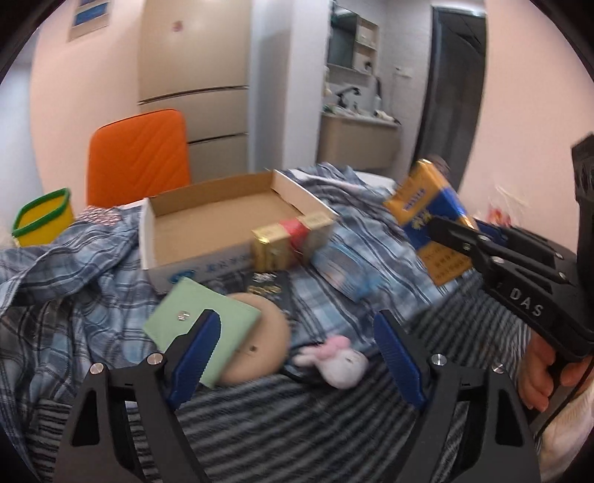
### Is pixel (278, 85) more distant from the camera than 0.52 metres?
yes

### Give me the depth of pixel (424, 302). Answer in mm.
Roughly 234 millimetres.

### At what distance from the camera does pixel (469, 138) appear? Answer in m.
Approximately 2.112 metres.

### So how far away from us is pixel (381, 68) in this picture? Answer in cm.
Estimated at 157.0 centimetres.

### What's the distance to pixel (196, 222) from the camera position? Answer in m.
0.326 metres or so.

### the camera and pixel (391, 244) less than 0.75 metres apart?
yes

